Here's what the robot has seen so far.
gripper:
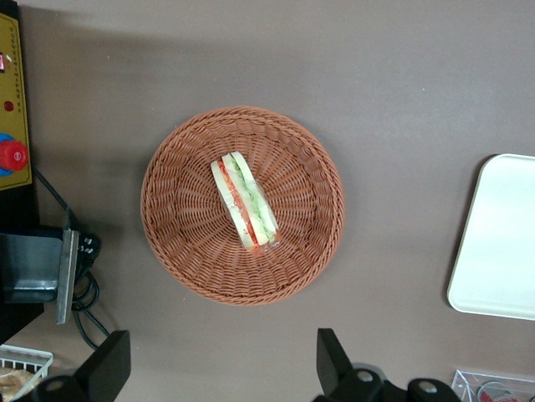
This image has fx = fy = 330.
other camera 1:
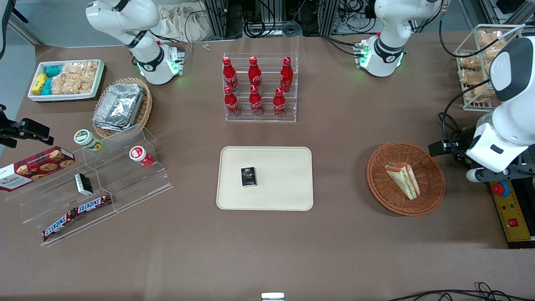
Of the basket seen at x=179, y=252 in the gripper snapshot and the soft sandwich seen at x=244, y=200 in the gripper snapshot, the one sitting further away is the basket.
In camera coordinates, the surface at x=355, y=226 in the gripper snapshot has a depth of 0.522 meters.
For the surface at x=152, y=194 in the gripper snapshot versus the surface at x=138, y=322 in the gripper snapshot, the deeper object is the surface at x=138, y=322 in the gripper snapshot.
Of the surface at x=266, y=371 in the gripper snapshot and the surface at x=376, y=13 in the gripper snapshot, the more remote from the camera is the surface at x=266, y=371 in the gripper snapshot.
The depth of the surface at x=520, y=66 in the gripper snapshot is 0.461 meters.
